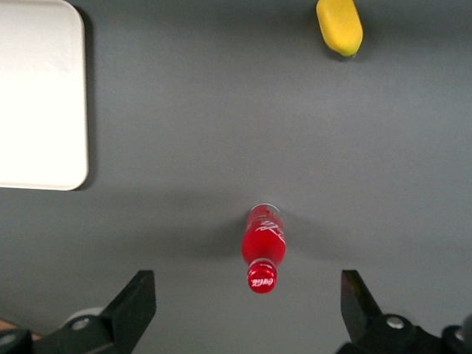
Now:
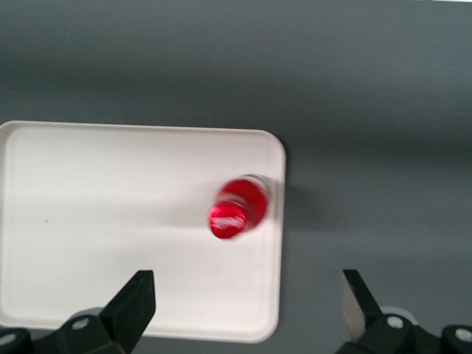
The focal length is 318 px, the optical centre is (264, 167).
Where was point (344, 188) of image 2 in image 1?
[140, 56]
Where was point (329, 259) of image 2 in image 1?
[130, 121]
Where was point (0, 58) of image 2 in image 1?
out of view
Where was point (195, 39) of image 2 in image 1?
out of view
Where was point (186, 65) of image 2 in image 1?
out of view
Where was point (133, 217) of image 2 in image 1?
out of view
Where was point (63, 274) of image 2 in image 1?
out of view
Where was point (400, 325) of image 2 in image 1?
on the gripper
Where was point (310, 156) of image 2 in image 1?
[109, 26]
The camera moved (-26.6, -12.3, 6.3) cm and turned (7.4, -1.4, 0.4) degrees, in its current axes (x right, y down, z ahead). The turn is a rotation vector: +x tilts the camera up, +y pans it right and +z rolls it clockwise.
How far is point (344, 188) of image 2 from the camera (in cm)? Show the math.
In image 1: (140, 56)
Lens distortion: small
With the camera's turn undone = (140, 56) rotated by (-7.4, 1.4, -0.4) degrees = (152, 102)
Disparity in x = 152 - 344 = -192 px
Pixels from centre = 152 - 264 = -112 px
Depth = (focal length * move right - pixels from centre * move ahead) / disparity = (318 * (-26.6) - (-112) * 6.3) / (-192) = (-8458.8 - (-705.6)) / (-192) = -7753.2 / (-192) = 40.4 cm
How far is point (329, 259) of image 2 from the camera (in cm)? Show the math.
In image 1: (130, 121)
Lens distortion: small
With the camera's turn undone = (130, 121) rotated by (-7.4, 1.4, -0.4) degrees = (140, 164)
Disparity in x = 140 - 329 = -189 px
Pixels from centre = 140 - 264 = -124 px
Depth = (focal length * move right - pixels from centre * move ahead) / disparity = (318 * (-26.6) - (-124) * 6.3) / (-189) = (-8458.8 - (-781.2)) / (-189) = -7677.6 / (-189) = 40.6 cm
